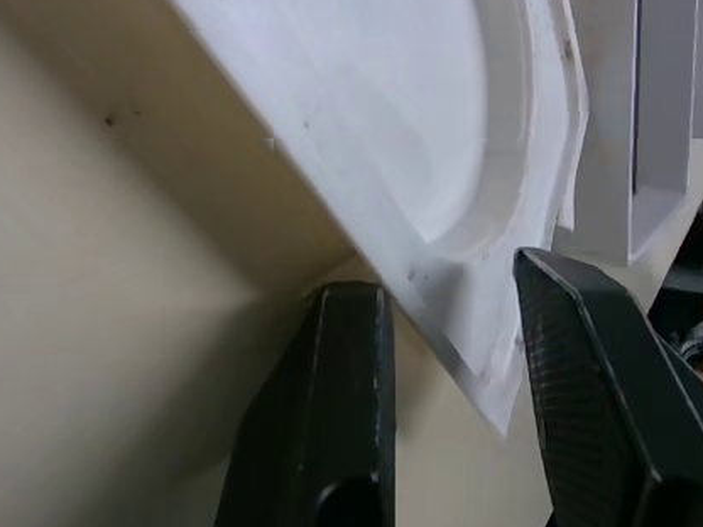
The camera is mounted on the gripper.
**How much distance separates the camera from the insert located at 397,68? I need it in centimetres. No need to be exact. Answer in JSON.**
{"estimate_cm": 10}

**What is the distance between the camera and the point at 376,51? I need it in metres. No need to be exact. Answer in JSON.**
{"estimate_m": 0.10}

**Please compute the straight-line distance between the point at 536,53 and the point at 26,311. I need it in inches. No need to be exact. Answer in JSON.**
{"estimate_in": 4}

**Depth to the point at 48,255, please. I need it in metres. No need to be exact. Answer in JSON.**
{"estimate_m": 0.07}

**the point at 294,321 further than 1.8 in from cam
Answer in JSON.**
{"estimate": true}

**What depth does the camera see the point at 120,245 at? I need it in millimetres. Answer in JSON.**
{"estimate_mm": 72}

